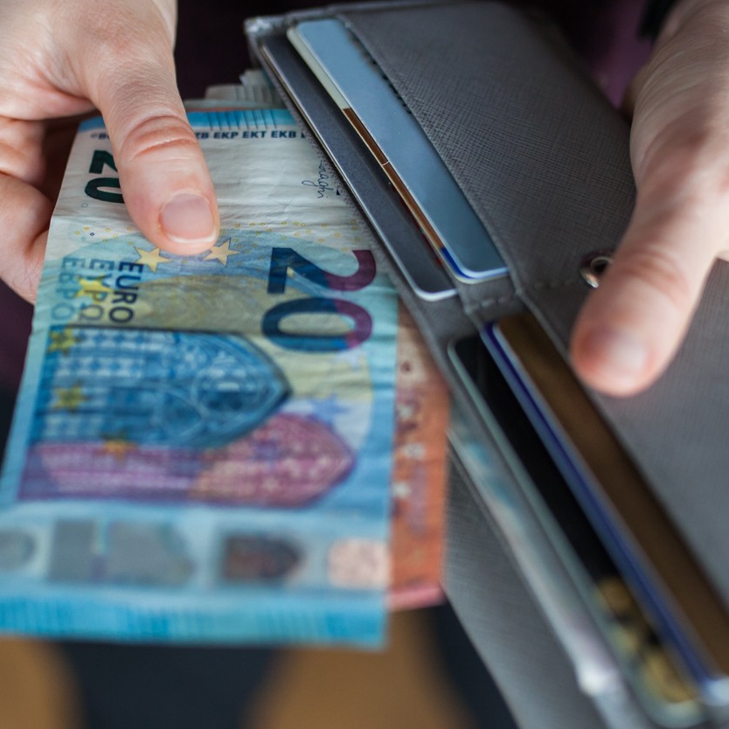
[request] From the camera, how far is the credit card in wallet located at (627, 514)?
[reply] 28.8 centimetres
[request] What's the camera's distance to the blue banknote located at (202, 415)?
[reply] 31.5 centimetres
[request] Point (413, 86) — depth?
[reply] 35.6 centimetres
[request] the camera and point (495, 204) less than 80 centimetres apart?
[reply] yes
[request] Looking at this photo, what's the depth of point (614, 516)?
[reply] 28.8 centimetres
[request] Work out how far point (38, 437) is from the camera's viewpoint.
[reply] 31.3 centimetres
